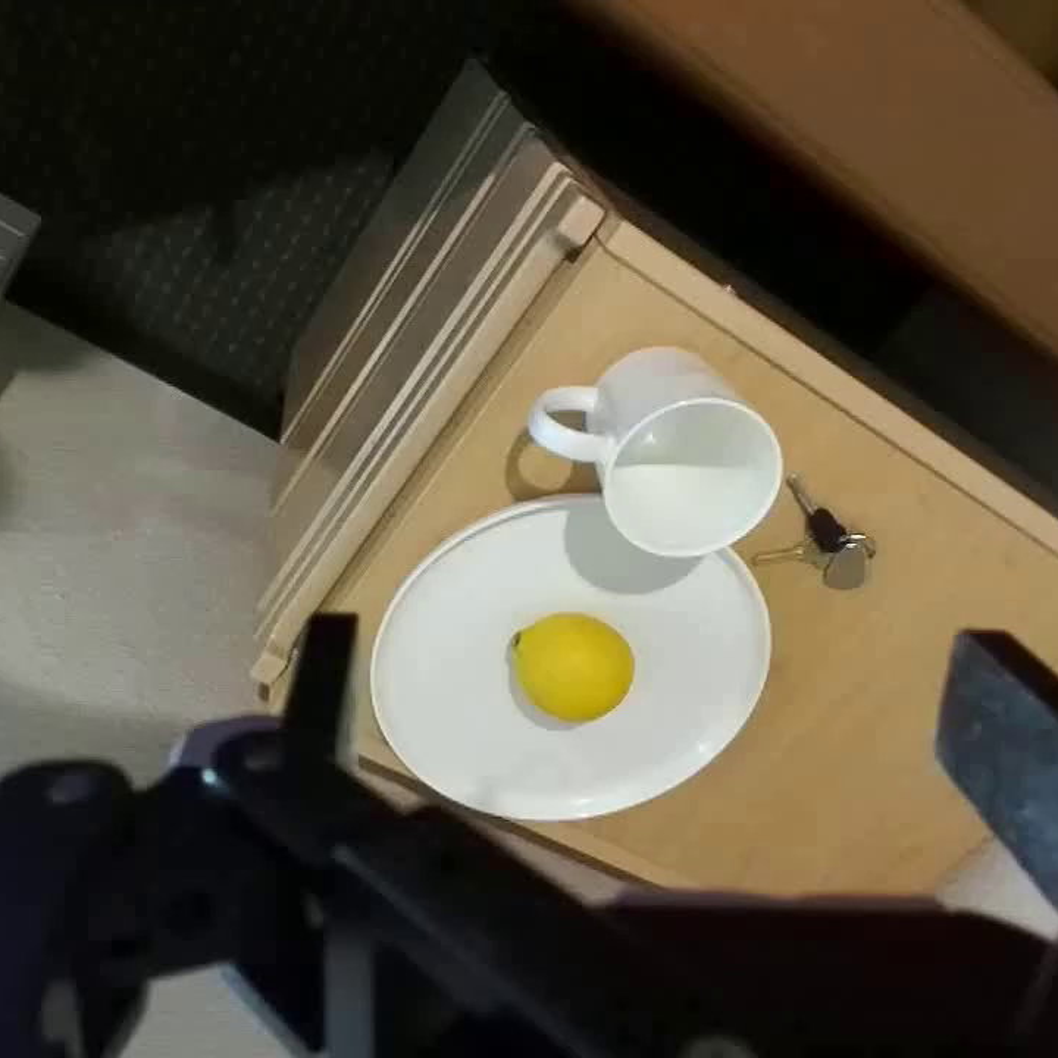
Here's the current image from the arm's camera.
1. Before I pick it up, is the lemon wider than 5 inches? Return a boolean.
False
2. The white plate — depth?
29.4 inches.
